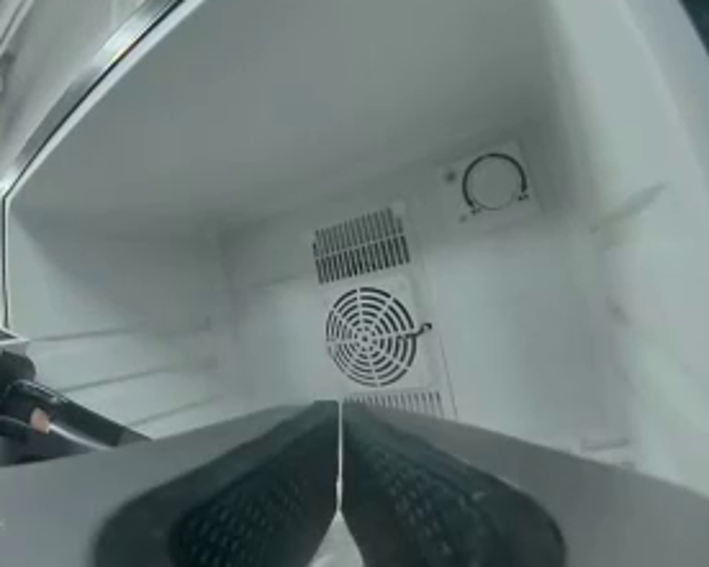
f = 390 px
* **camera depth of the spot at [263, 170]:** 263 mm
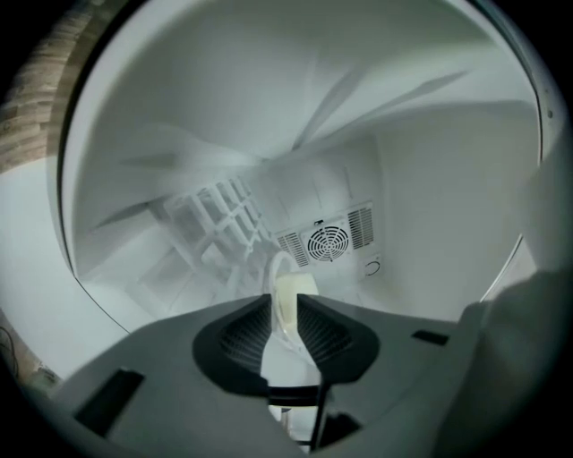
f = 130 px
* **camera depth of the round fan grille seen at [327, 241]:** 244 mm
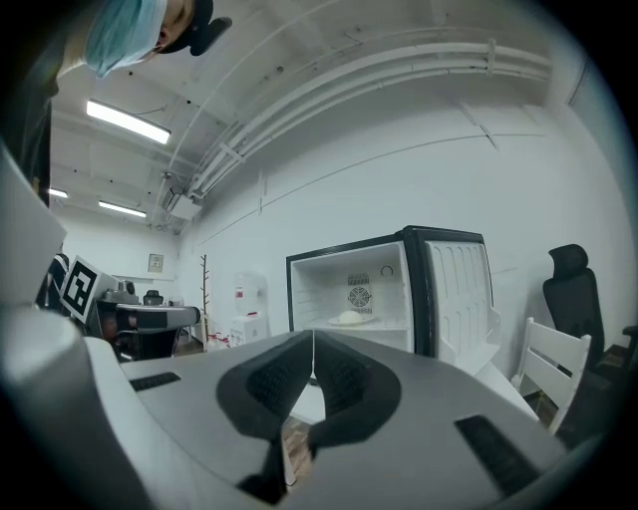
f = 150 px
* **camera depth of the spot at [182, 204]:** 2433 mm
